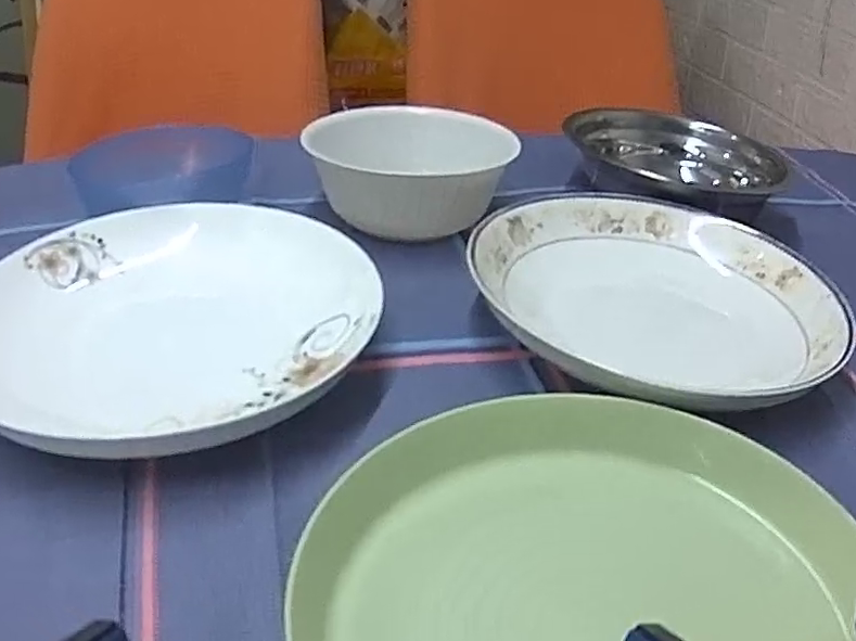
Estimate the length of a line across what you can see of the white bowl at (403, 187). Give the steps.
Actual size ≈ 8.9 cm
Edge pixels: (318, 172), (501, 172)
Size in pixels = 501 − 318 = 183 px
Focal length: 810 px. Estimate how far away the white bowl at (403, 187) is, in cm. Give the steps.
Distance from the camera = focal length × actual size / size in pixels = 810 × 8.9 / 183 = 39.4 cm
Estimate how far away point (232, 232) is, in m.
0.361
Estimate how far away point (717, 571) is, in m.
0.235
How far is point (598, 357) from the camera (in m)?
0.322
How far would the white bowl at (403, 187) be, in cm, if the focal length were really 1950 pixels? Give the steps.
Distance from the camera = focal length × actual size / size in pixels = 1950 × 8.9 / 183 = 94.8 cm
